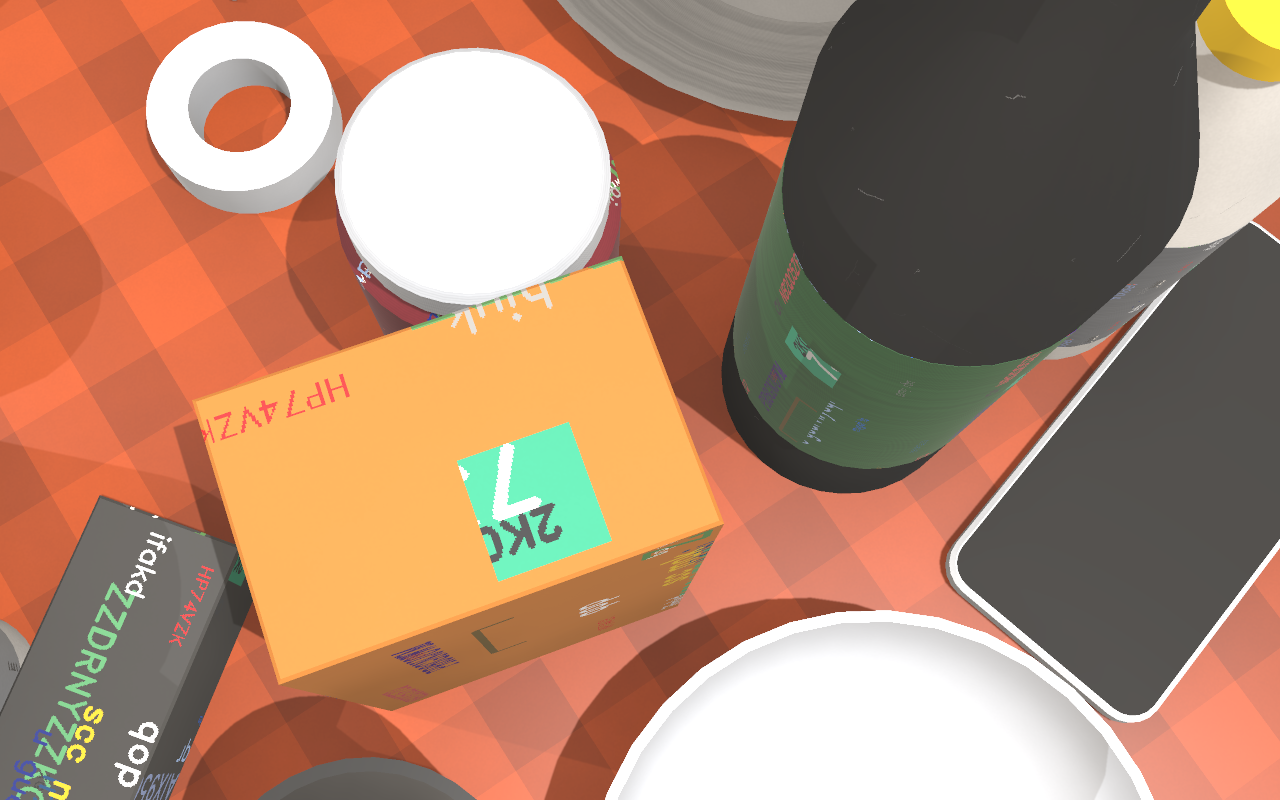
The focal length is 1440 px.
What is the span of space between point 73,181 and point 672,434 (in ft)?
0.89

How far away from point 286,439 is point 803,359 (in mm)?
125

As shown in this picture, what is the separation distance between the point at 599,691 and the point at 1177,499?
0.19 metres

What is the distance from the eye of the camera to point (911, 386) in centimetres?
32.1

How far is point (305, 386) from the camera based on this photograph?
286mm

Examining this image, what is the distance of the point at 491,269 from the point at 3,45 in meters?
0.25

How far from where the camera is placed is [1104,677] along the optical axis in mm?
429

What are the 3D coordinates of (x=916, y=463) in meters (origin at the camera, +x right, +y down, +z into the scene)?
(0.080, 0.018, 0.420)

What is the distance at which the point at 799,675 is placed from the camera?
0.41 m

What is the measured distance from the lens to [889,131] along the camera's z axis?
25.3cm

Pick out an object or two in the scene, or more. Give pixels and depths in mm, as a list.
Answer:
- box (462, 492): 282 mm

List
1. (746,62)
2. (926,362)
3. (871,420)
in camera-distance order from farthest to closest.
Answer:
(746,62) → (871,420) → (926,362)

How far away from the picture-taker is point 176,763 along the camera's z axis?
41.3 cm

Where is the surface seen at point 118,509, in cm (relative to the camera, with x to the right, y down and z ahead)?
(-14.6, 3.1, 40.3)

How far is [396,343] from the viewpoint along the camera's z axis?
0.29 metres

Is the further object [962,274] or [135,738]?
[135,738]

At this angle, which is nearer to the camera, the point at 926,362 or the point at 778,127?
the point at 926,362

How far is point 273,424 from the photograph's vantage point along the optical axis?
0.931ft
